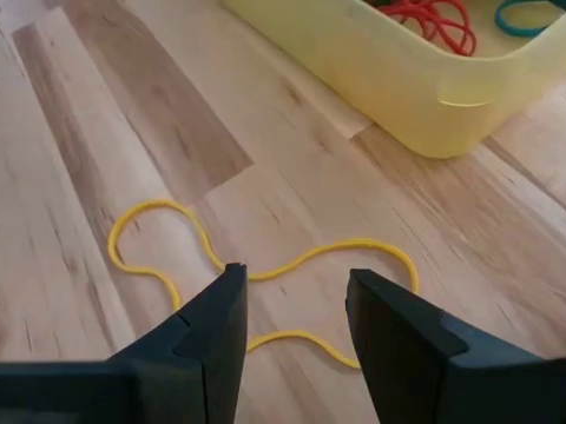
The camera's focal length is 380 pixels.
**Q: how far are the fingertips from the shallow translucent yellow plastic bin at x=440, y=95?
A. 7.9 cm
B. 13.1 cm**
A

